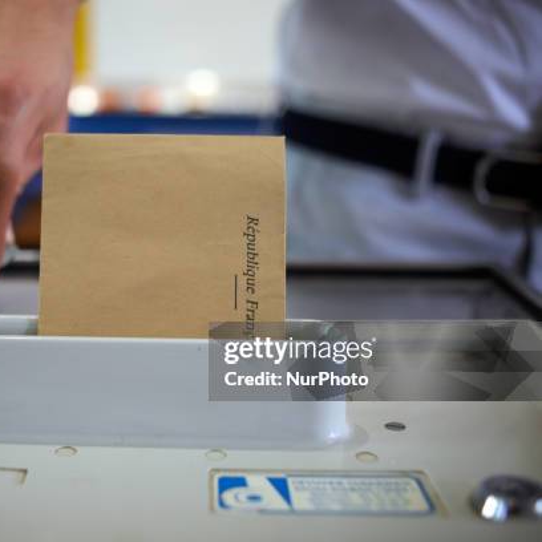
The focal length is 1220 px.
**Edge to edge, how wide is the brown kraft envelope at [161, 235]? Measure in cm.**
Approximately 8.7 centimetres

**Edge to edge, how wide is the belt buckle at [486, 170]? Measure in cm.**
Approximately 4.0 centimetres

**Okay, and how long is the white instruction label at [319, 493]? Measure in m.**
Approximately 0.072 metres

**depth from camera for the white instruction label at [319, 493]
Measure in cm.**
Approximately 40.9 centimetres

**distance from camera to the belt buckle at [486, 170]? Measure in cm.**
Approximately 69.8 centimetres

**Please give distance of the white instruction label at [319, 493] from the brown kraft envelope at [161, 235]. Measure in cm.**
Approximately 10.5 centimetres

